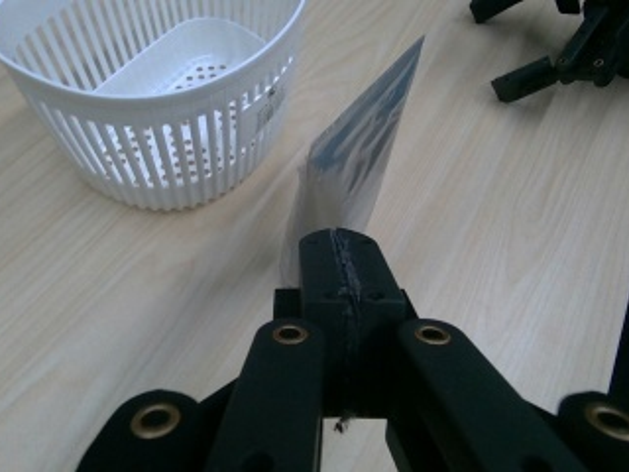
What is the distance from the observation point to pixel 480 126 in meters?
0.326

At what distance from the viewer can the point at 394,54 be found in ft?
1.158

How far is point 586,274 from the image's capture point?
277 millimetres

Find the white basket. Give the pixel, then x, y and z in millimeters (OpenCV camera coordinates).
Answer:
[146, 109], at (-69, -52, 171)

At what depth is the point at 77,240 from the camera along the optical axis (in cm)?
24.0

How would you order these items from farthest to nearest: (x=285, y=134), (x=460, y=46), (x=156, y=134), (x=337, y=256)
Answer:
1. (x=460, y=46)
2. (x=285, y=134)
3. (x=156, y=134)
4. (x=337, y=256)

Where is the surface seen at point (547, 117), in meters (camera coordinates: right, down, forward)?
(0.182, -0.093, 0.340)

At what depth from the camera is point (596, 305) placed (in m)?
0.267

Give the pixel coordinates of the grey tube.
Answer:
(356, 148)

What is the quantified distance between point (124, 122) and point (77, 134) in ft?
0.104

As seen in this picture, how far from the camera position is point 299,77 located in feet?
1.068

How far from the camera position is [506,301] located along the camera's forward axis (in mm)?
260

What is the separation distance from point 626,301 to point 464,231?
0.349ft

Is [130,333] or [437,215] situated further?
[437,215]

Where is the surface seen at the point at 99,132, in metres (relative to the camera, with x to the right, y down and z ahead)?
(-0.095, -0.045, 0.183)

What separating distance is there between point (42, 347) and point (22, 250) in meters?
0.059

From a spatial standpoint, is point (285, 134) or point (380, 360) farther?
point (285, 134)

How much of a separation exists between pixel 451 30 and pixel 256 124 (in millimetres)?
245

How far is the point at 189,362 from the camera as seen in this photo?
21.9 centimetres
